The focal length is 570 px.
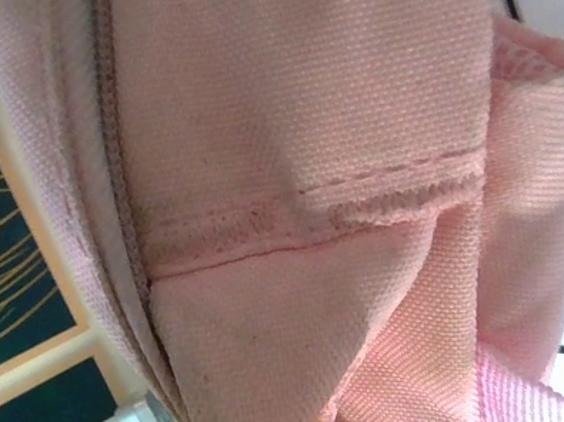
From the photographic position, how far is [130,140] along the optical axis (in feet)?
0.269

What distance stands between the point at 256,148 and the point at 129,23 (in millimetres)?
25

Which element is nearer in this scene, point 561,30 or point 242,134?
point 242,134

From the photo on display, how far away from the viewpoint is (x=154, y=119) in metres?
0.082

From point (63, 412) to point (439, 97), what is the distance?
2.218 feet

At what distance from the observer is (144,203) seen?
0.083m

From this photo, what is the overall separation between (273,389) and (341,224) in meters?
0.027

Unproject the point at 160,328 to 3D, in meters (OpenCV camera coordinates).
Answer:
(-0.017, 0.017, 0.079)

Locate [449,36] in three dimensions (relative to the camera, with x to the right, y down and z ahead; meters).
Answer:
(0.024, -0.025, 0.086)

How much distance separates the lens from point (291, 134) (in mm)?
83

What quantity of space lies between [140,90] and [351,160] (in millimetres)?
33

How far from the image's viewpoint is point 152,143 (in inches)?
3.25

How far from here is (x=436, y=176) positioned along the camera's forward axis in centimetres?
8.9

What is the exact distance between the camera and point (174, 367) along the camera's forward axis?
0.076 m

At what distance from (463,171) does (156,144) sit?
4.7cm

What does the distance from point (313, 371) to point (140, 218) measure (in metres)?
0.033

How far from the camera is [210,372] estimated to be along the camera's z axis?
0.074m

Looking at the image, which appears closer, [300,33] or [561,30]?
[300,33]

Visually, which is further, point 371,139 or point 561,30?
point 561,30

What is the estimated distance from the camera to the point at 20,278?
0.628 meters

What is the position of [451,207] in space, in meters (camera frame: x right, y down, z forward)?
(0.027, 0.000, 0.092)
